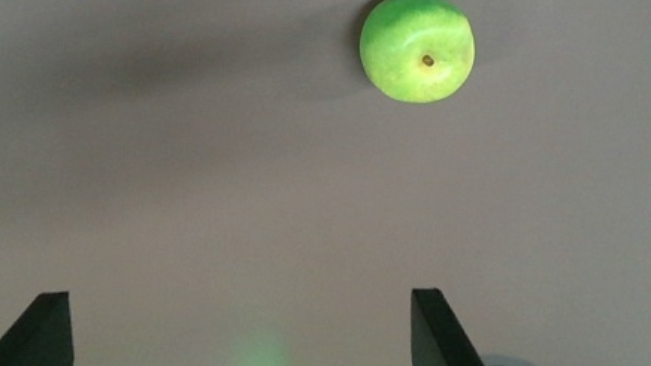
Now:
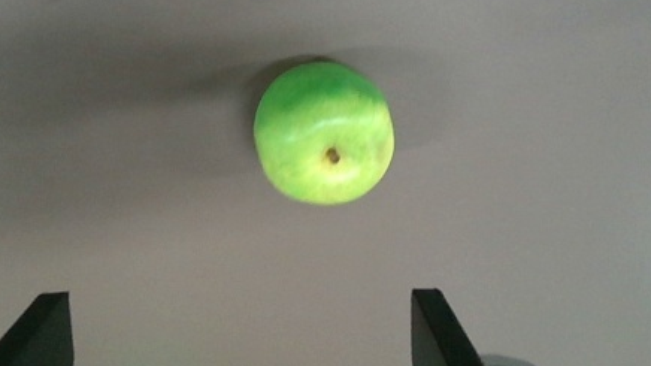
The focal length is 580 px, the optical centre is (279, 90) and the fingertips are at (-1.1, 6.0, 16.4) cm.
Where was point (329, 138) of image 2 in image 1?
[425, 44]
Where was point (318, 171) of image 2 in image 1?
[417, 73]
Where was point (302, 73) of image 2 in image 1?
out of view
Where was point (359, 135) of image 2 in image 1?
[448, 40]
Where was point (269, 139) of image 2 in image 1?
[377, 50]
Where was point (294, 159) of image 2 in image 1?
[399, 63]
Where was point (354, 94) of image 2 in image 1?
[442, 9]
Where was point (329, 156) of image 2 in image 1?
[424, 60]
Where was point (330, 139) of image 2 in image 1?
[426, 46]
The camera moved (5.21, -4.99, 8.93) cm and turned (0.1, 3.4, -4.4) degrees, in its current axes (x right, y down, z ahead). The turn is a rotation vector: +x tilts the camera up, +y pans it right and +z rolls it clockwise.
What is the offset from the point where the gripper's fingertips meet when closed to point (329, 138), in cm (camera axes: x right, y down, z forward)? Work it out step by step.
Same point in image 1: (425, 44)
Lens distortion: small
With the camera's turn undone = (425, 44) rotated by (-0.1, -3.4, 4.4) degrees = (392, 55)
Shift in y = 55 − 138 = -83 px
Pixels from centre = 55 − 90 = -35 px
Depth = (focal length × move down − pixels from centre × move ahead) / shift = (580 × (-4.99) − (-35) × 8.93) / (-83) = (-2894.2 − (-312.55)) / (-83) = -2581.65 / (-83) = 31.1 cm
Right of the camera = (x − centre x) × depth / focal length = (329 − 279) × 31.1 / 580 = 2.7 cm
Down from the camera = (y − centre y) × depth / focal length = (138 − 90) × 31.1 / 580 = 2.6 cm
Offset = (right, down, depth) − fingertips = (2.7, 2.6, 31.1) − (-1.1, 6.0, 16.4) = (3.8, -3.4, 14.7) cm
If I closed now, would that point be between the fingertips? no
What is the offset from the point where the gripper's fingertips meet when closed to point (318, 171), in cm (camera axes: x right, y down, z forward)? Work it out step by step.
Same point in image 1: (417, 73)
Lens distortion: small
With the camera's turn undone = (417, 73) rotated by (-0.1, -3.4, 4.4) degrees = (382, 83)
Shift in y = 83 − 171 = -88 px
Pixels from centre = 83 − 90 = -7 px
Depth = (focal length × move down − pixels from centre × move ahead) / shift = (580 × (-4.99) − (-7) × 8.93) / (-88) = (-2894.2 − (-62.51)) / (-88) = -2831.69 / (-88) = 32.2 cm
Right of the camera = (x − centre x) × depth / focal length = (318 − 279) × 32.2 / 580 = 2.2 cm
Down from the camera = (y − centre y) × depth / focal length = (171 − 90) × 32.2 / 580 = 4.5 cm
Offset = (right, down, depth) − fingertips = (2.2, 4.5, 32.2) − (-1.1, 6.0, 16.4) = (3.3, -1.5, 15.8) cm
If I closed now, would that point be between the fingertips? no
